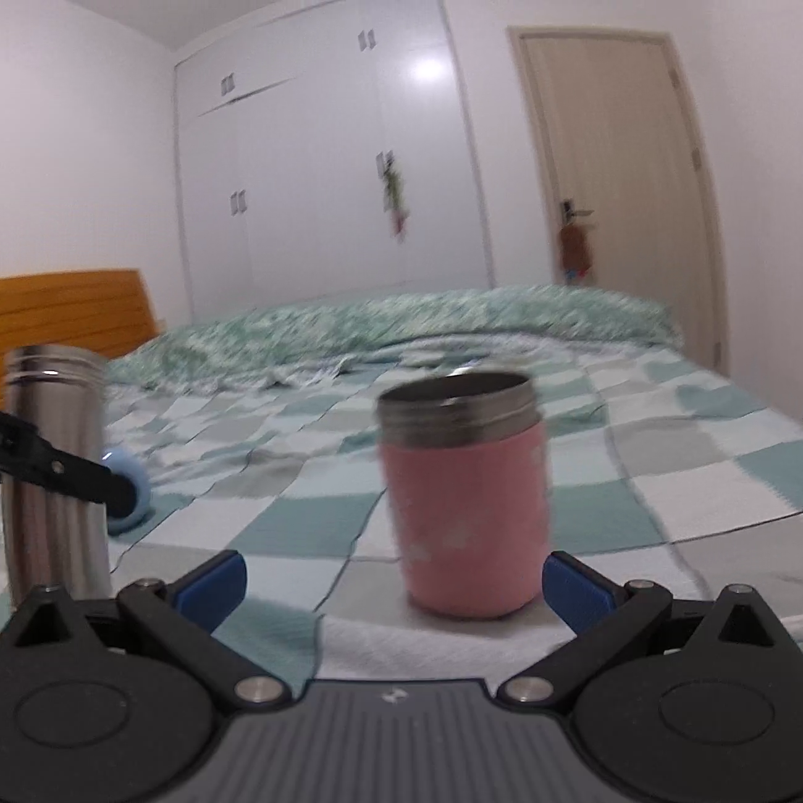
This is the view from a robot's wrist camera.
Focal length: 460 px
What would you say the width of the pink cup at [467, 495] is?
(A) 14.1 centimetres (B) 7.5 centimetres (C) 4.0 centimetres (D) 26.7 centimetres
(B)

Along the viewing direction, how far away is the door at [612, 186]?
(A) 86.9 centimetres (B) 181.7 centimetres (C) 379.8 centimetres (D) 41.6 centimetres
(B)

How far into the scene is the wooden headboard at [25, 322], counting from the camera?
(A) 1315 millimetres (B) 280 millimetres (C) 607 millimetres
(A)

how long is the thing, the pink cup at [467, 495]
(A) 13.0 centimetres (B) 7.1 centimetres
(A)

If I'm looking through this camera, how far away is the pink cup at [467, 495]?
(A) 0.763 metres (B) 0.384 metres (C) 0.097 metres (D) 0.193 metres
(D)

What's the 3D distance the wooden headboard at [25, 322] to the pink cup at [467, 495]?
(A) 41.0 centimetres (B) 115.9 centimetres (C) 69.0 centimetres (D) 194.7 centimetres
(D)

